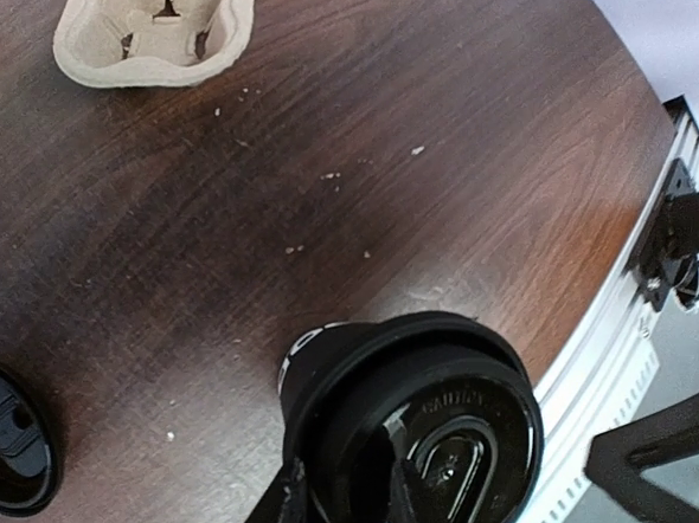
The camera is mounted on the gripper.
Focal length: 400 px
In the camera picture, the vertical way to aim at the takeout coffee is up.
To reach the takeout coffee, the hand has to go right.
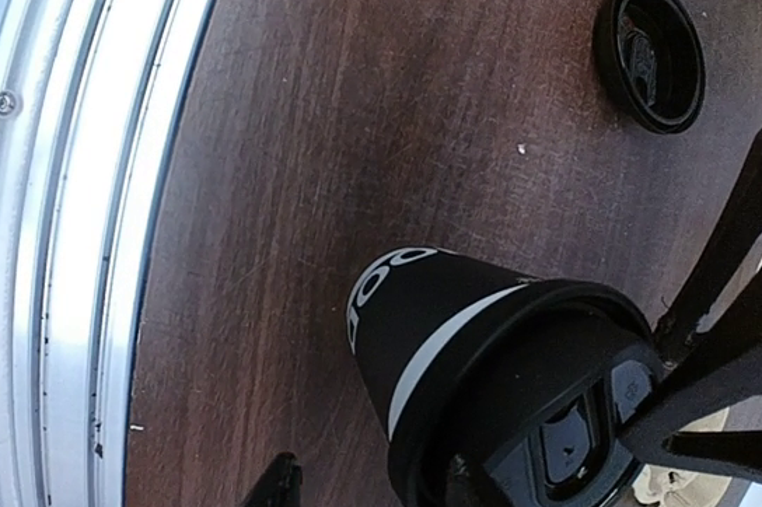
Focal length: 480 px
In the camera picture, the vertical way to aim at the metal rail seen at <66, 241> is up.
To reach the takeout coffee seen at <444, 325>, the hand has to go right.
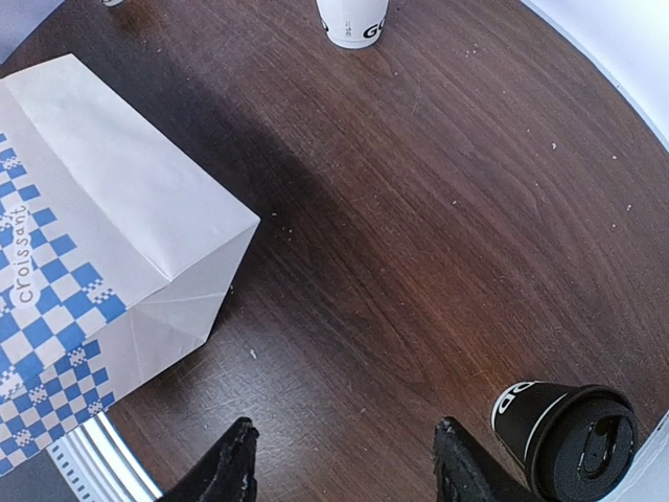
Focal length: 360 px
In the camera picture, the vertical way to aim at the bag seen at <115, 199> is up.
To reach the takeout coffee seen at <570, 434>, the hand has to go right.
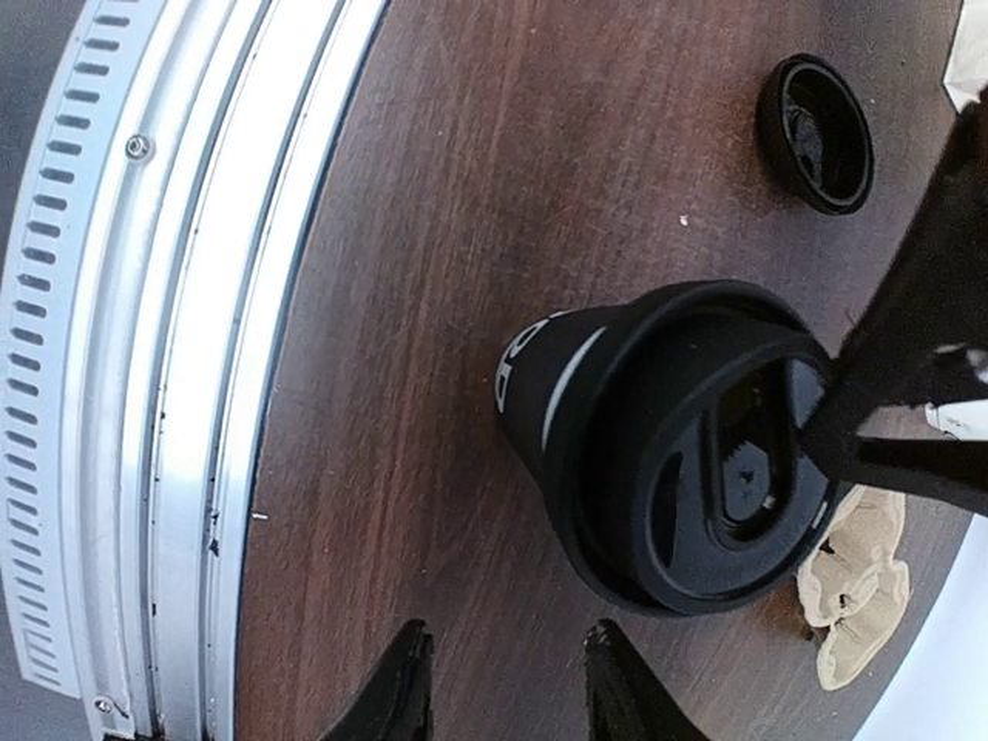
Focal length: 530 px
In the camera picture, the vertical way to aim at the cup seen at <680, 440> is up.
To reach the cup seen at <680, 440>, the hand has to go right.
